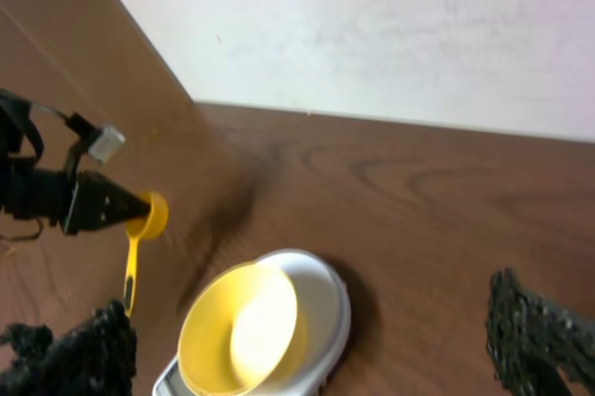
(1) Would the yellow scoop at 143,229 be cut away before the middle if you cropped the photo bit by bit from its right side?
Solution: No
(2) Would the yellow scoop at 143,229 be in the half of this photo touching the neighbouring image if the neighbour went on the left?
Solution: Yes
